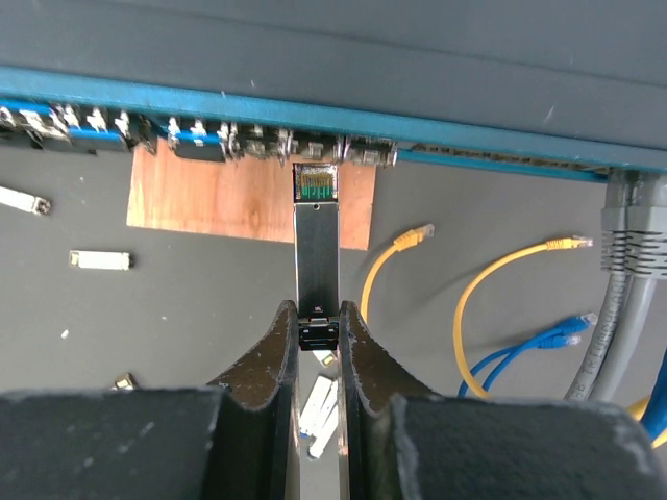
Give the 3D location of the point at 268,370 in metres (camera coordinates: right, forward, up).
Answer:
(-0.013, 0.085, -0.024)

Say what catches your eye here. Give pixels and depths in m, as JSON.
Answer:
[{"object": "plug", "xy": [316, 250], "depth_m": 0.126}]

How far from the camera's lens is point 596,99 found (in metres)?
0.10

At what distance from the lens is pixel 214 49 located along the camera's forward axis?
90 millimetres

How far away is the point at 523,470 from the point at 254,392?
5.0 centimetres

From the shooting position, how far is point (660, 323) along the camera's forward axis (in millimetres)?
429

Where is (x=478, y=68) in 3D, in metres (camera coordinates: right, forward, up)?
(0.035, 0.098, 0.045)

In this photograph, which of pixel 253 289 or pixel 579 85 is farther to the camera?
pixel 253 289

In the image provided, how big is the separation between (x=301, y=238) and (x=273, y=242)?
26.7 centimetres

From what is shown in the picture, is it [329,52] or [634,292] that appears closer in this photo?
[329,52]

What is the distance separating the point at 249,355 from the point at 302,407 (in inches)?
0.99

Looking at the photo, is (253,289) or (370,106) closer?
(370,106)

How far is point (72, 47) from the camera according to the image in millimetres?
86

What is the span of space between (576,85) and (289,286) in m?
0.32

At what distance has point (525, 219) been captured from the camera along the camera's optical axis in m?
0.41

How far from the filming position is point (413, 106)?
0.10 m

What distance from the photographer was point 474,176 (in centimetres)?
40.5

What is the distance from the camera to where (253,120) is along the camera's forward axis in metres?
0.10
